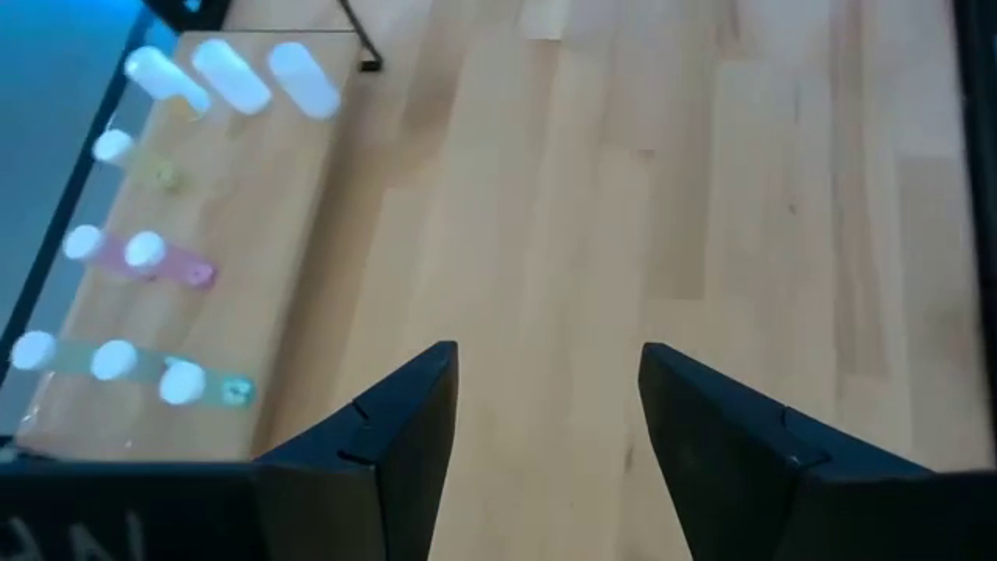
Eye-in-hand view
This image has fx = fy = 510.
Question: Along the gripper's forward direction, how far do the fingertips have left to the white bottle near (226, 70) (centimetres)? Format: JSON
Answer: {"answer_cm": 34.8}

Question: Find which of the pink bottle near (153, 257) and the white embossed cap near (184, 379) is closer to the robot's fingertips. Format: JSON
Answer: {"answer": "white embossed cap"}

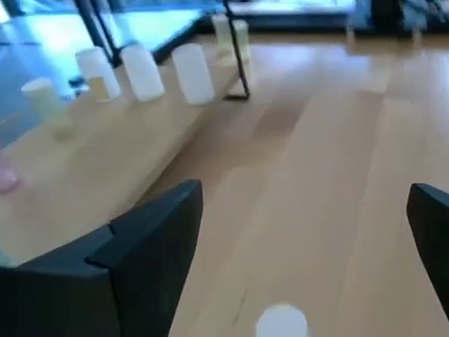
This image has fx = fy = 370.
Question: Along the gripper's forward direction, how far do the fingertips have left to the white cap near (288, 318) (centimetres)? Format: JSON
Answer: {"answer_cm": 5.0}

